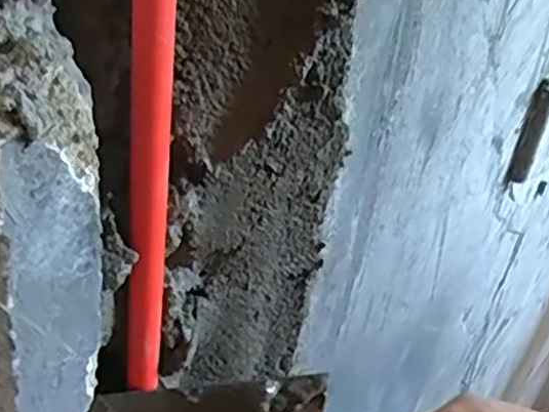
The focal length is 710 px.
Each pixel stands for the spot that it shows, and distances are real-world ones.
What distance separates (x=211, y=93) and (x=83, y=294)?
10.3 centimetres

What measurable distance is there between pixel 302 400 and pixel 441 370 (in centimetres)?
27.9

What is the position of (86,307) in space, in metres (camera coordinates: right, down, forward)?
(-0.075, 0.041, 0.282)

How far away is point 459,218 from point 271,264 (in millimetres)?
183

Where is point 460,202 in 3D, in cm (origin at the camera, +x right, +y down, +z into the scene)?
(12.6, -0.2, 48.7)

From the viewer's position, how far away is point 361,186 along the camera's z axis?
1.264 feet

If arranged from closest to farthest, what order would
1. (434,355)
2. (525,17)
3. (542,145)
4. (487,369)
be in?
(525,17)
(542,145)
(434,355)
(487,369)

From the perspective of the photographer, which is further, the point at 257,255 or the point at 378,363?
the point at 378,363

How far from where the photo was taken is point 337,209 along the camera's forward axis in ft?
1.242

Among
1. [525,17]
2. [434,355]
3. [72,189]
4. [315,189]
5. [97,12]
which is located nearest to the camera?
[72,189]

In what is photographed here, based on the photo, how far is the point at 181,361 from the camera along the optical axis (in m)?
0.358

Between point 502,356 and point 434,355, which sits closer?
point 434,355

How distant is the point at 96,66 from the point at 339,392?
28.0cm

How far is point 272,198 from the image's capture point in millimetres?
347

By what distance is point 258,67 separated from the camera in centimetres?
31.3

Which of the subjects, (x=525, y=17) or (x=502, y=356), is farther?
(x=502, y=356)

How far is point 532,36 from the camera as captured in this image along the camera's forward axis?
441mm

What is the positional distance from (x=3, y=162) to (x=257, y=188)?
0.140 m

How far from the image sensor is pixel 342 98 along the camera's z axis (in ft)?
1.099

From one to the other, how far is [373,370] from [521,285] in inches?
9.08

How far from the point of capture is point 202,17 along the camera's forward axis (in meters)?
0.298

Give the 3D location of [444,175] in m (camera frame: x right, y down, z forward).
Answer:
(0.106, -0.019, 0.449)

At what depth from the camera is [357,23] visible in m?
0.319
